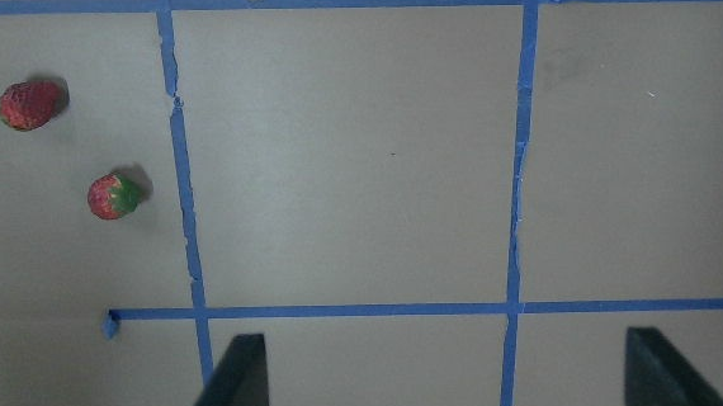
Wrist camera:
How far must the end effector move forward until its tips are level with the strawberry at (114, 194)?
Approximately 23.7 centimeters.
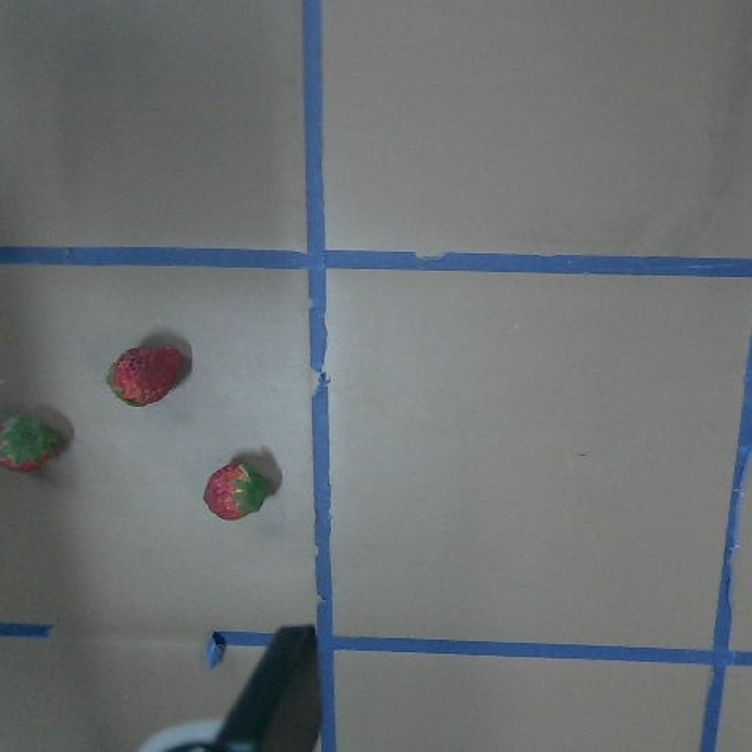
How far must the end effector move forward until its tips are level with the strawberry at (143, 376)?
Approximately 23.2 centimeters.
